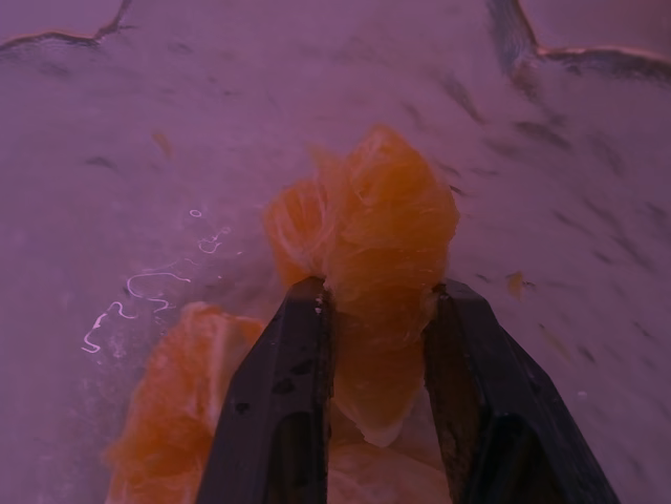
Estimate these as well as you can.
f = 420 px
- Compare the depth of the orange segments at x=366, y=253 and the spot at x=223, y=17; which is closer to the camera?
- The orange segments at x=366, y=253.
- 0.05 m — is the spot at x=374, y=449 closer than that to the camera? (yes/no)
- no
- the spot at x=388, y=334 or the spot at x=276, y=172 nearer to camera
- The nearer one is the spot at x=388, y=334.
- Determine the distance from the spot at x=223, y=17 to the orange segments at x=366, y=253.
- They're about 0.106 m apart.
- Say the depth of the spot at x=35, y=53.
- The camera is 0.152 m from the spot at x=35, y=53.
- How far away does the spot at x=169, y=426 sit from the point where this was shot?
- Estimated at 0.088 m.
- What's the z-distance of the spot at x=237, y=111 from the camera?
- 0.131 m or so.
